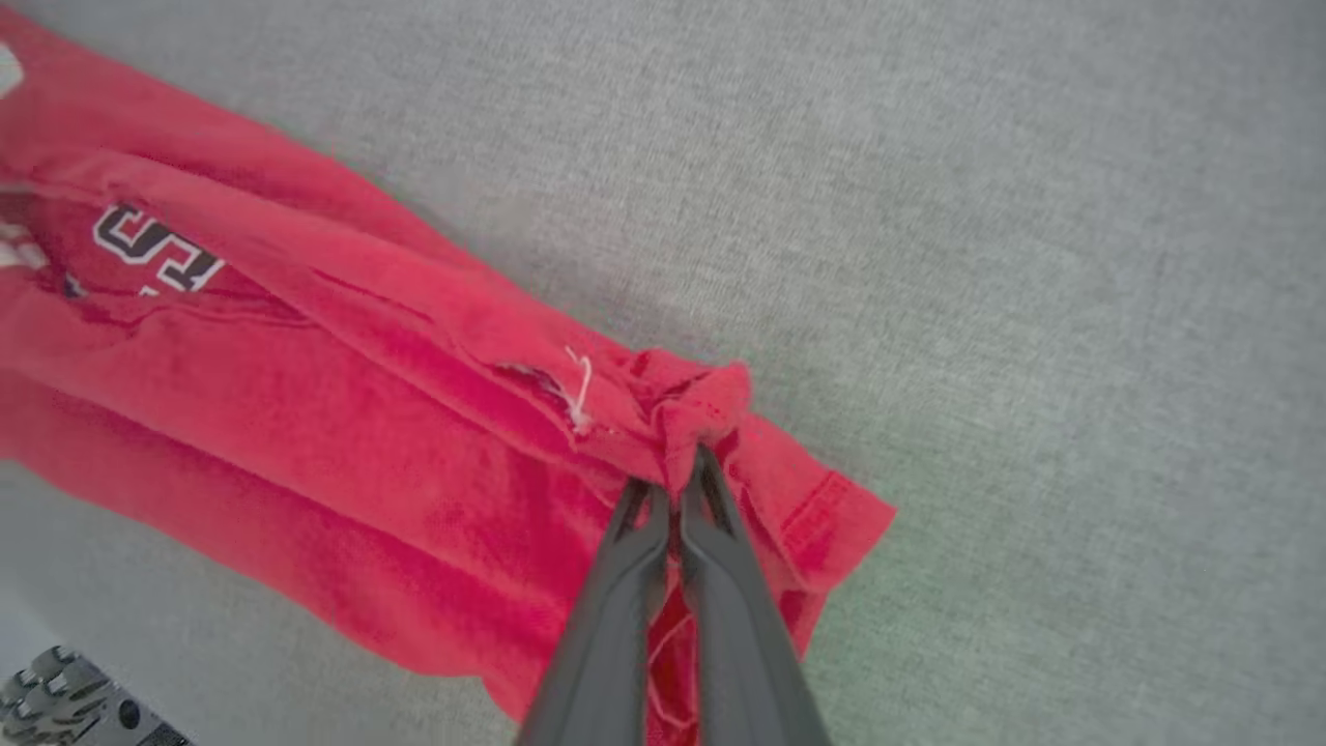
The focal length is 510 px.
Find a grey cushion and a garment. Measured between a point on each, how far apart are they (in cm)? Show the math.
Grey cushion: pixel (959, 205), depth ~ 14.1 cm
Garment: pixel (292, 384), depth ~ 15.2 cm
Gap in the image plane ~ 20.0 cm
Depth gap = 15.2 - 14.1 = 1.1 cm
Distance = sqrt(gap in the image plane**2 + depth gap**2) = sqrt(20.0**2 + 1.1**2) = 20.0 cm
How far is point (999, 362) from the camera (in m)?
0.134
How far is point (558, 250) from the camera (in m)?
0.153
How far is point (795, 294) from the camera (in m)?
0.143
